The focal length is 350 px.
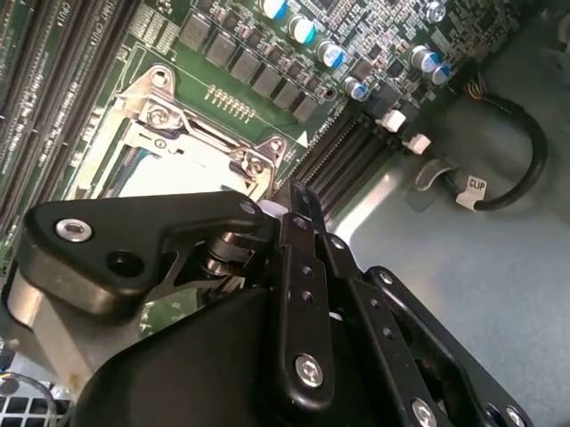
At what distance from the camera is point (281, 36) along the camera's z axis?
0.437 ft

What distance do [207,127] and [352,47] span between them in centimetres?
6.7

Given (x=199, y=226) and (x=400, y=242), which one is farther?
(x=400, y=242)

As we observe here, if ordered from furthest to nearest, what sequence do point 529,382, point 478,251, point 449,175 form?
1. point 449,175
2. point 478,251
3. point 529,382

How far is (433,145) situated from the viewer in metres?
0.173

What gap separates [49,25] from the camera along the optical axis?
112 millimetres

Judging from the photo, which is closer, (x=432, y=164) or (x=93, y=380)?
(x=93, y=380)

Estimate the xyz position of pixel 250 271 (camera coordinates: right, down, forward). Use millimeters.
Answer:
(-11, 18, 110)

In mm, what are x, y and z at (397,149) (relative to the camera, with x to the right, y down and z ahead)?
(53, -30, 164)

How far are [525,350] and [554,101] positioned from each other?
9.3 cm

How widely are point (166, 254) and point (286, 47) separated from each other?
94 millimetres

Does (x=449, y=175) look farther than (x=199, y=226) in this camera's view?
Yes

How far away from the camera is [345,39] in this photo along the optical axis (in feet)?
0.458

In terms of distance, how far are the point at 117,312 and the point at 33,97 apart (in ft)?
0.336

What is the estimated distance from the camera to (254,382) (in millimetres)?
64

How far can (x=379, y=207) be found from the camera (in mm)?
193

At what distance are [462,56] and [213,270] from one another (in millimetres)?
143

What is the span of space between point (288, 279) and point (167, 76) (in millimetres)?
94

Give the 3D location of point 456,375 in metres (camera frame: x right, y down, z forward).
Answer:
(0.043, 0.041, 0.088)

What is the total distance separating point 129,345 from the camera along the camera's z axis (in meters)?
0.065

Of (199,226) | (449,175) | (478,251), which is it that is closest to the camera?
(199,226)

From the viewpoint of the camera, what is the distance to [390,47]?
0.479ft

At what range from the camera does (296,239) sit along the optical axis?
10.8 cm
